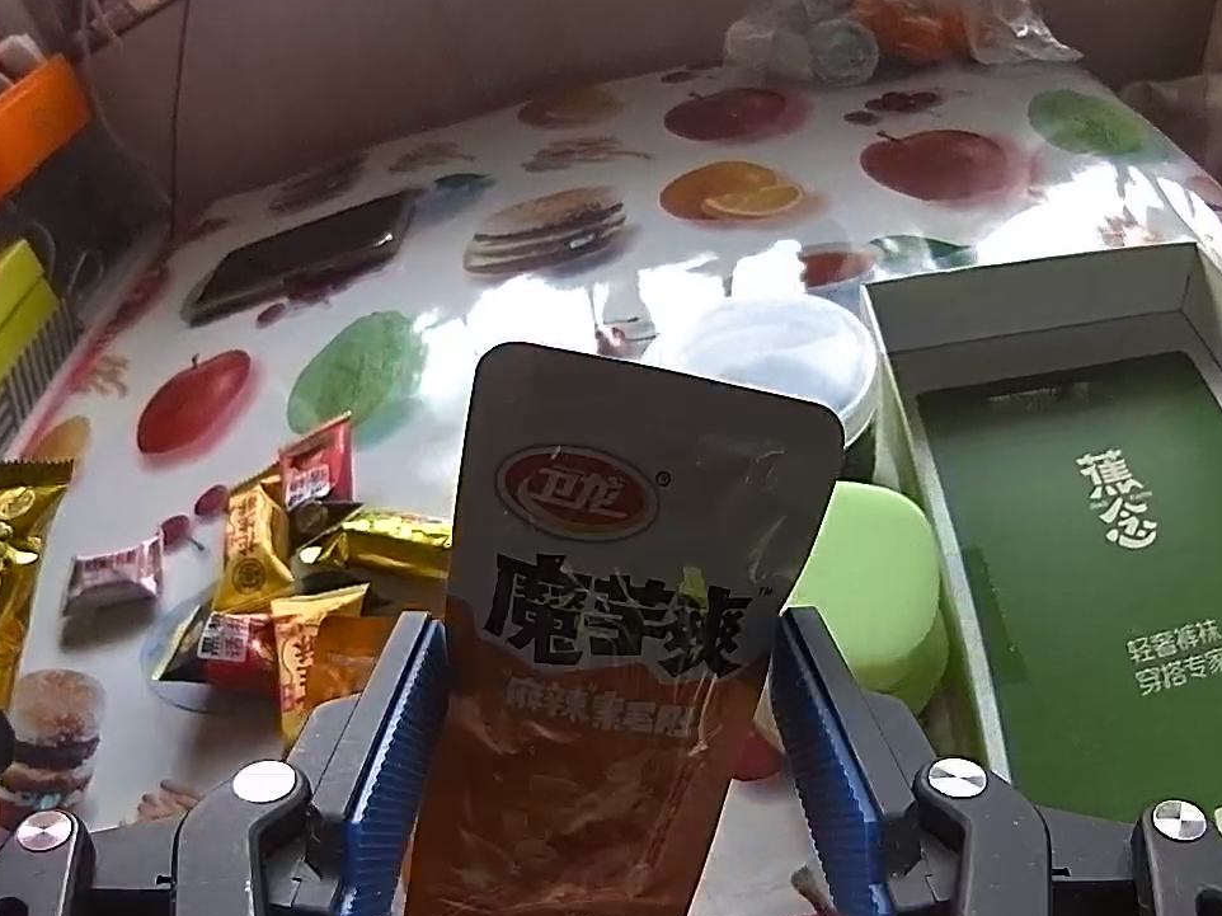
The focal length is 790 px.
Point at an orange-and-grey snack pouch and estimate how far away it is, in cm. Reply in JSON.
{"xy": [637, 515], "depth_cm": 10.9}
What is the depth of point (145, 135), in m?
0.611
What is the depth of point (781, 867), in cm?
17.5
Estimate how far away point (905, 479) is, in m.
0.221
